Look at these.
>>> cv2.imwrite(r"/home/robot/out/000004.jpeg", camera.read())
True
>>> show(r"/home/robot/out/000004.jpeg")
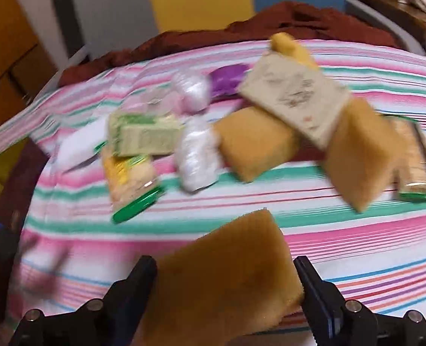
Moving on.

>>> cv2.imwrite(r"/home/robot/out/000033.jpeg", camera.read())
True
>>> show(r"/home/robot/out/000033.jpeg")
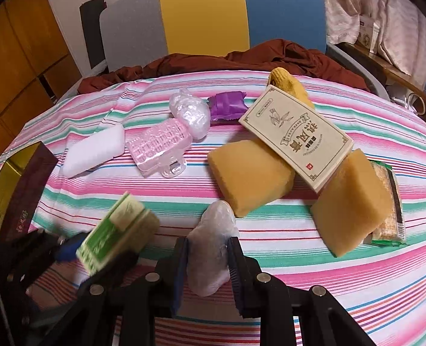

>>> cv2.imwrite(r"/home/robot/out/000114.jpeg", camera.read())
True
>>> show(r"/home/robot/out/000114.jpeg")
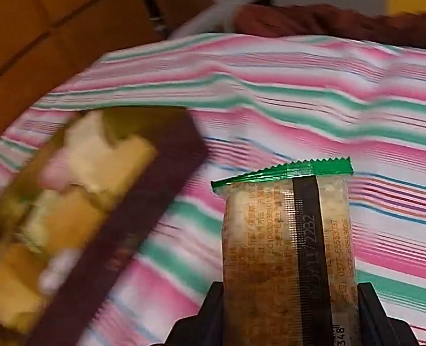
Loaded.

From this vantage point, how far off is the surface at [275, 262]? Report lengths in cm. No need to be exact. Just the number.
10
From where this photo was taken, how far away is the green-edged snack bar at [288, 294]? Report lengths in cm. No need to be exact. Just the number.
10
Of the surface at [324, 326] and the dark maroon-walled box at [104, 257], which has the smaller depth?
surface at [324, 326]
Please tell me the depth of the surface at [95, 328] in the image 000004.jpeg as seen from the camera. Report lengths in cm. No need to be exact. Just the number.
6
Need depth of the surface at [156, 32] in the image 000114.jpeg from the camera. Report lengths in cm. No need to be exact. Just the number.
123
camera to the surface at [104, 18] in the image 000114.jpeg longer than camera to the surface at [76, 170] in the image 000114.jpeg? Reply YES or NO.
YES
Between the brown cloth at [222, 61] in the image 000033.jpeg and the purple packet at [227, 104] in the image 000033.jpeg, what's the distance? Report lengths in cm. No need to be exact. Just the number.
22
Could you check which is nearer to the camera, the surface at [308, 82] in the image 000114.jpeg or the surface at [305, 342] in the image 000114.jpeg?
surface at [305, 342] in the image 000114.jpeg
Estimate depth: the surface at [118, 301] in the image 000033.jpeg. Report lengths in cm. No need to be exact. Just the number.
6
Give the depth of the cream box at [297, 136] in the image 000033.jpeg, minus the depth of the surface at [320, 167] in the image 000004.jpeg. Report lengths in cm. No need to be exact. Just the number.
-5
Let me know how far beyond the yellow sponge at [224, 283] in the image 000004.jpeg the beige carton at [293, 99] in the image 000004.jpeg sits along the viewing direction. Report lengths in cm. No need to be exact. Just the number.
9
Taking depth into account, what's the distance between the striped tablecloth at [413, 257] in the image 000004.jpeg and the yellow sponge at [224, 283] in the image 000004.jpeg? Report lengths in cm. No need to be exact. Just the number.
15
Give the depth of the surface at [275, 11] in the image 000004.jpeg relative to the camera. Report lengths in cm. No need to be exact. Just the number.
44
